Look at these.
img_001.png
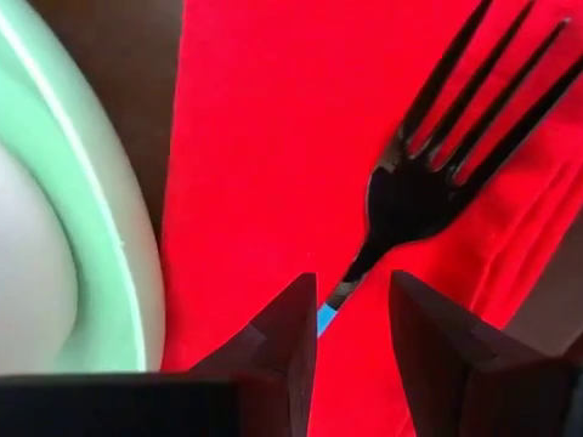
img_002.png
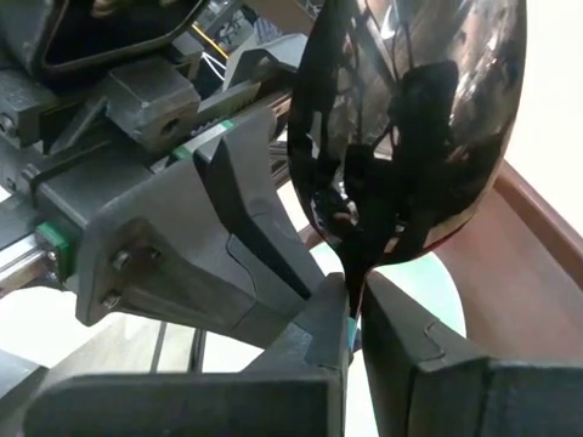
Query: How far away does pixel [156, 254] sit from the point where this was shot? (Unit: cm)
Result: 10.6cm
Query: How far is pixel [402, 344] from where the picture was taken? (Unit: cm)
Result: 6.3cm
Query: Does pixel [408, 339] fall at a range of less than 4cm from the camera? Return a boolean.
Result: false
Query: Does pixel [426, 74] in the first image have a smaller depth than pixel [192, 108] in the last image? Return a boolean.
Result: true
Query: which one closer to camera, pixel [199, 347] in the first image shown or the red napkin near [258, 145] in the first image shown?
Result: the red napkin near [258, 145] in the first image shown
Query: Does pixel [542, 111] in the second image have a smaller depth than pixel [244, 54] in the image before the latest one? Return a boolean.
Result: false
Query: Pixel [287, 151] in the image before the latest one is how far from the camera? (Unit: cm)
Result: 12.1cm
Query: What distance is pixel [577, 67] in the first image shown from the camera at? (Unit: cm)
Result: 8.1cm
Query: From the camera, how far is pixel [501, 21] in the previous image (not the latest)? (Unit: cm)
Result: 8.6cm
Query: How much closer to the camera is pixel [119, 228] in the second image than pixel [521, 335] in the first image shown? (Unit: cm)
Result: 2.0cm
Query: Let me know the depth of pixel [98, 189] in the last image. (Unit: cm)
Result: 9.6cm
